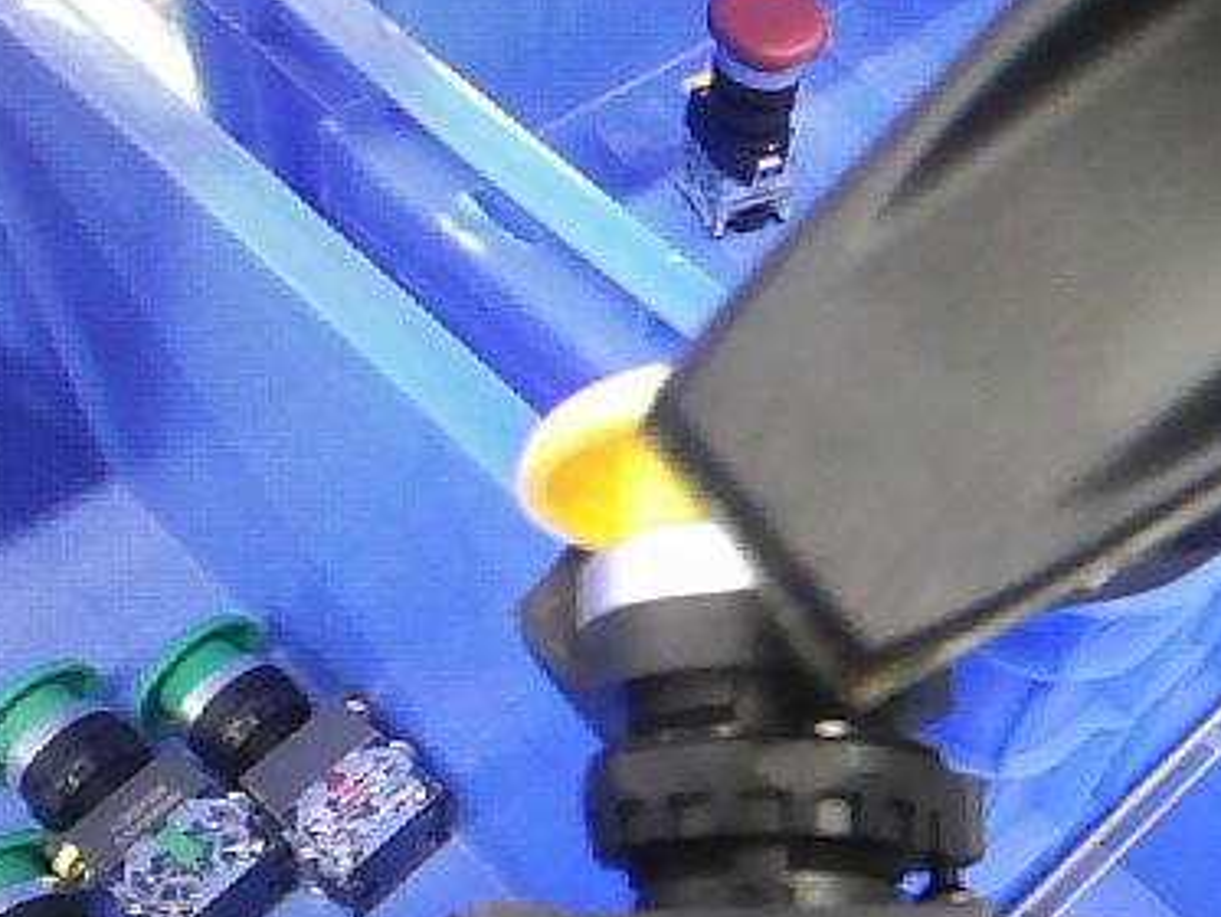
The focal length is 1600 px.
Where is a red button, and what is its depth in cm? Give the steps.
Pixel: (767, 24)
Edge pixels: (708, 24), (826, 24)
Size in pixels = 826 - 708 = 118 px
Actual size ~ 3.8 cm
Depth = focal length * actual size / size in pixels = 1600 * 3.8 / 118 = 51.5 cm
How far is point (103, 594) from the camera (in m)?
0.444
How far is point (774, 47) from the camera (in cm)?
50.5
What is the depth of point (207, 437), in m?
0.385
